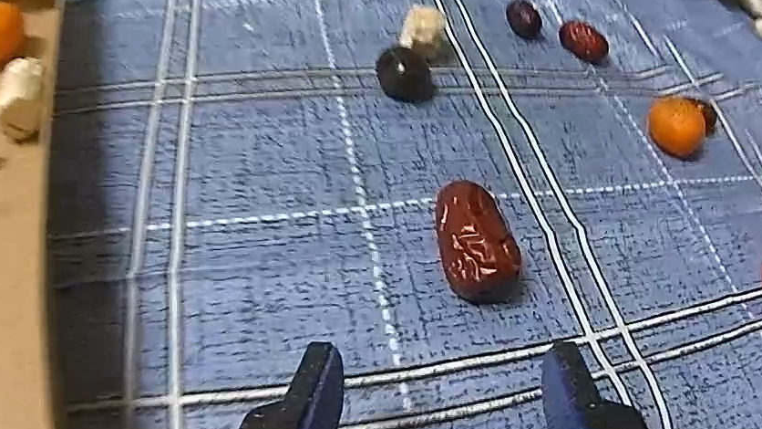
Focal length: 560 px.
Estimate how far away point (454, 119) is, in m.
0.26
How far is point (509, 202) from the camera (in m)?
0.23
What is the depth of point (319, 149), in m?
0.23
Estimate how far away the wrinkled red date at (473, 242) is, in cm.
19.4
